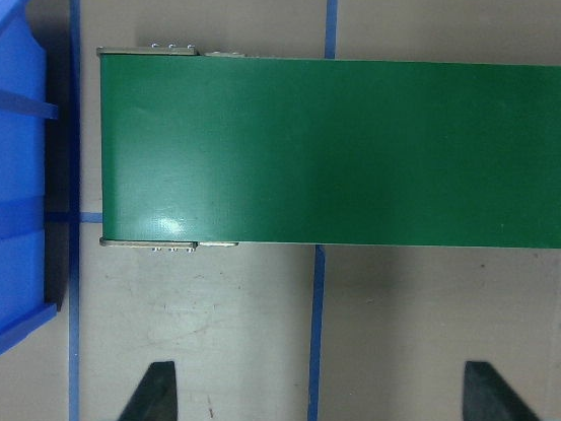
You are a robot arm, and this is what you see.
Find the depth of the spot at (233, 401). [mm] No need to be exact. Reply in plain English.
Roughly 479 millimeters from the viewpoint.
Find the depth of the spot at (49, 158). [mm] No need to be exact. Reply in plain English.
Roughly 454 millimeters from the viewpoint.
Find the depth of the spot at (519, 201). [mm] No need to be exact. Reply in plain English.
Roughly 386 millimeters from the viewpoint.
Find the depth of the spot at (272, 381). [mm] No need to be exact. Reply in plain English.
Roughly 477 millimeters from the viewpoint.
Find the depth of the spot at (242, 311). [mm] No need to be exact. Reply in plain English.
Roughly 469 millimeters from the viewpoint.
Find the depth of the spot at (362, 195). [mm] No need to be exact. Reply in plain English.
Roughly 387 millimeters from the viewpoint.
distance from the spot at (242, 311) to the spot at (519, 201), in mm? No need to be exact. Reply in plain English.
Close to 272 millimeters.
